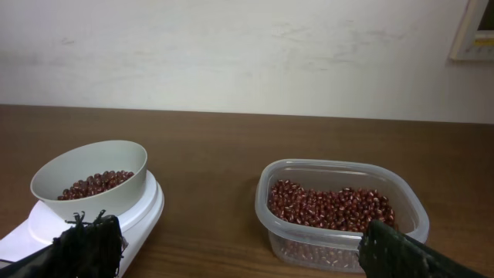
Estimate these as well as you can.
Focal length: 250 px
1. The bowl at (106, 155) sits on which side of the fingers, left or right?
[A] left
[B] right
A
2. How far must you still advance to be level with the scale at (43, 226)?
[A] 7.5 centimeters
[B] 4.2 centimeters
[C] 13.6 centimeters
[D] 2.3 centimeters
C
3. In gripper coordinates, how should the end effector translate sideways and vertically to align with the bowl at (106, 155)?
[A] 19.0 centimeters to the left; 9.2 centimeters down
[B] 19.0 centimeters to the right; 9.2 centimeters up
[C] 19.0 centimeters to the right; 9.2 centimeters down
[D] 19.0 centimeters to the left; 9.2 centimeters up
A
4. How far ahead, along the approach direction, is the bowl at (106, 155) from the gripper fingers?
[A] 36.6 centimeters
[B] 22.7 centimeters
B
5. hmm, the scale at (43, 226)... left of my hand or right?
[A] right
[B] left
B
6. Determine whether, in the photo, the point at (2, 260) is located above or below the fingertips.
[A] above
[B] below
B
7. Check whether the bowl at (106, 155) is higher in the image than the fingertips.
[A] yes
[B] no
A
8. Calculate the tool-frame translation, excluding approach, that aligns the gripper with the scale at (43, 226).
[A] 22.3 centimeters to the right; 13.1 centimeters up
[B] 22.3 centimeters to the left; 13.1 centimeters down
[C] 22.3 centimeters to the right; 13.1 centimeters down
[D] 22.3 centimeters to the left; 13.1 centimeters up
B
